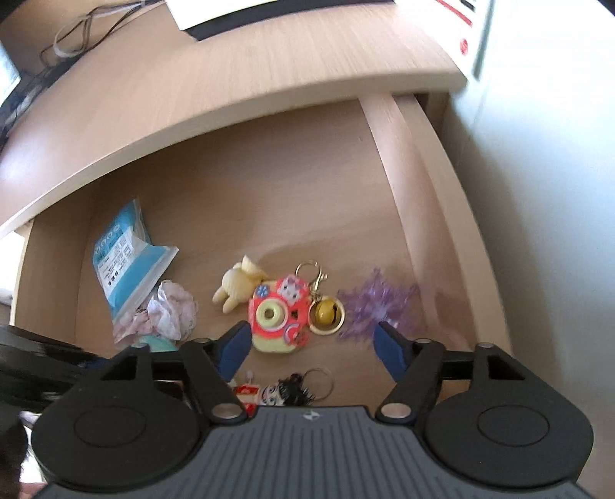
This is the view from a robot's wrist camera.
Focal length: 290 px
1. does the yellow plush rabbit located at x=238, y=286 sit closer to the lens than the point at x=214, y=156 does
yes
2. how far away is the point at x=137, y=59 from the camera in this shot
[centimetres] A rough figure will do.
24 centimetres
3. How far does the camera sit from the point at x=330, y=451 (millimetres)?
45 millimetres
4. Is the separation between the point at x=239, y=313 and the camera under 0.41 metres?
yes
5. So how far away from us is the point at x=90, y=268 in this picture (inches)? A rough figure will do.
11 inches
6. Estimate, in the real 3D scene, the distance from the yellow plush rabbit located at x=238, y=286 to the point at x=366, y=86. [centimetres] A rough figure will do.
18 centimetres
